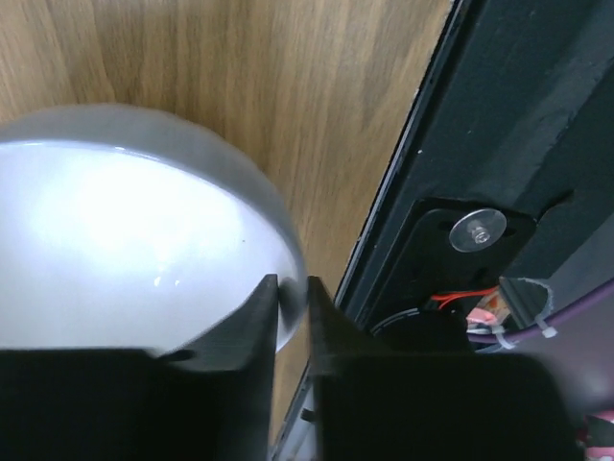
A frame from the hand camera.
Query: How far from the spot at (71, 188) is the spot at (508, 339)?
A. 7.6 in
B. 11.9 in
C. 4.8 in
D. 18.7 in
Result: B
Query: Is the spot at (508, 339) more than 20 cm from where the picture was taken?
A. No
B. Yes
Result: B
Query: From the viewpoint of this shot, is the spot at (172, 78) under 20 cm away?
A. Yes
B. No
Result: A
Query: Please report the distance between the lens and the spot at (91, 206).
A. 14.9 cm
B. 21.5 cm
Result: A
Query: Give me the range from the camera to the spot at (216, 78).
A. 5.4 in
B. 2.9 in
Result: A
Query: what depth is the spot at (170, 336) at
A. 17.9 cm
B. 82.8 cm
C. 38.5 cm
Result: A
